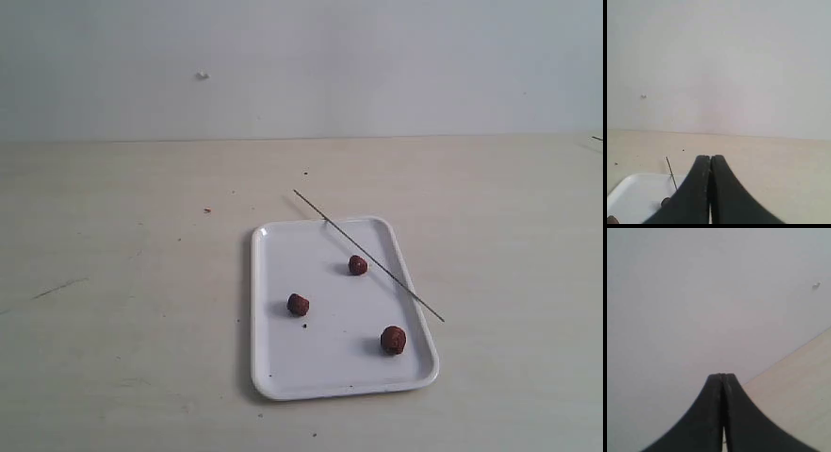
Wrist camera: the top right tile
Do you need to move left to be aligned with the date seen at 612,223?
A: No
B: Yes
B: Yes
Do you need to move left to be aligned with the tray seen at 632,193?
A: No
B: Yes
B: Yes
